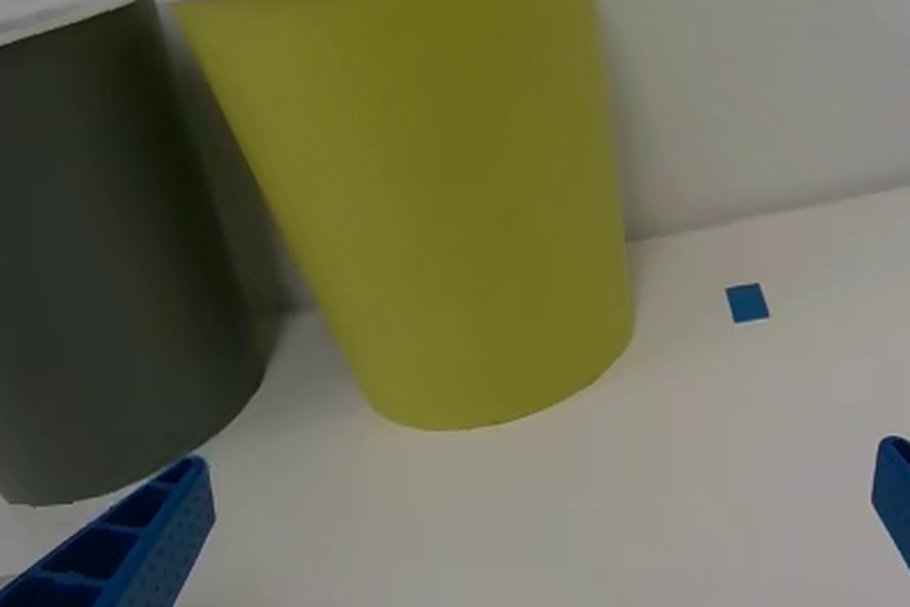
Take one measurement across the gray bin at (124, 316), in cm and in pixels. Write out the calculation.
Actual span ≈ 24.4 cm
Edge pixels: (135, 1), (135, 478)
Apparent span = 478 − 1 = 477 px
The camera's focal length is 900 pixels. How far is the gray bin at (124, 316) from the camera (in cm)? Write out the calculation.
Depth = focal length × actual span ÷ apparent span = 900 × 24.4 ÷ 477 = 46.0 cm
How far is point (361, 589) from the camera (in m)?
0.36
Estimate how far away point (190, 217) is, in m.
0.47
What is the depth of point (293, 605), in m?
0.35
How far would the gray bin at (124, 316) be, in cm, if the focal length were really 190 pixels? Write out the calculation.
Depth = focal length × actual span ÷ apparent span = 190 × 24.4 ÷ 477 = 9.7 cm
